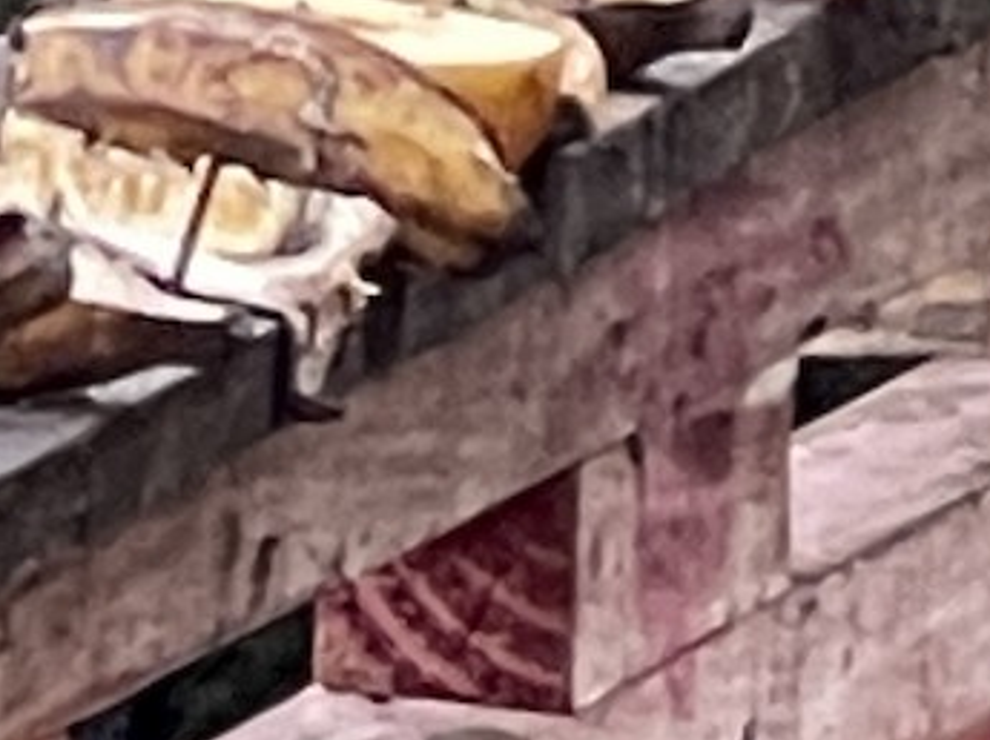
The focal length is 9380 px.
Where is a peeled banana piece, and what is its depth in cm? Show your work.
Location: (279, 110)
Edges: (24, 27), (520, 193)
Span in the image = sqrt((520 - 24)**2 + (193 - 27)**2) = 523 px
Physical span ~ 11.4 cm
Distance = focal length * physical span / span in the image = 9380 * 11.4 / 523 = 204.5 cm
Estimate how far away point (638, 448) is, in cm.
222.4
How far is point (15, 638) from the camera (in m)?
1.979
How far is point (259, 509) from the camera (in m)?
2.067
